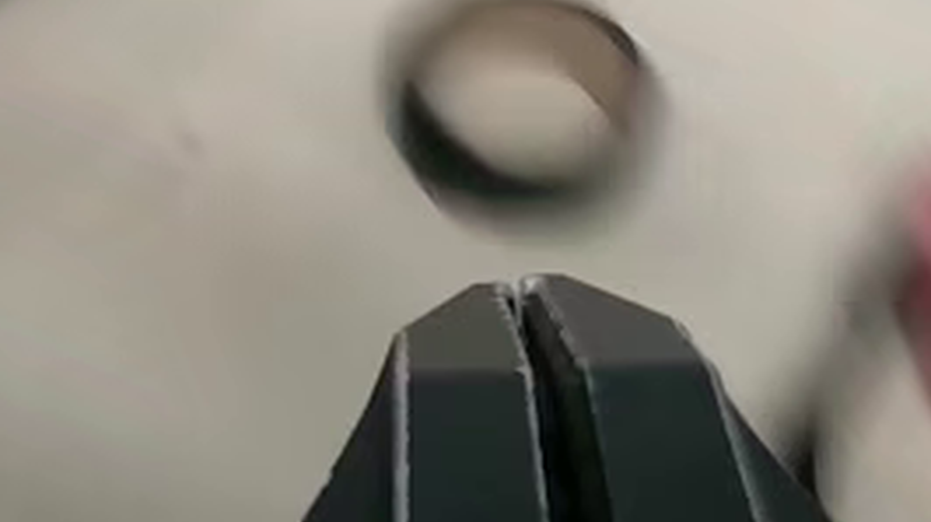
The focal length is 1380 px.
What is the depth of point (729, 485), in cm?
6.8
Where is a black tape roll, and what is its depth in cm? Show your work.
Location: (544, 26)
Endpoints: (390, 98), (652, 98)
Span in pixels = 652 - 390 = 262 px
Physical span: about 4.4 cm
Depth = focal length * physical span / span in pixels = 1380 * 4.4 / 262 = 23.2 cm
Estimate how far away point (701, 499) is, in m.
0.067
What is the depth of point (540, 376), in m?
0.080
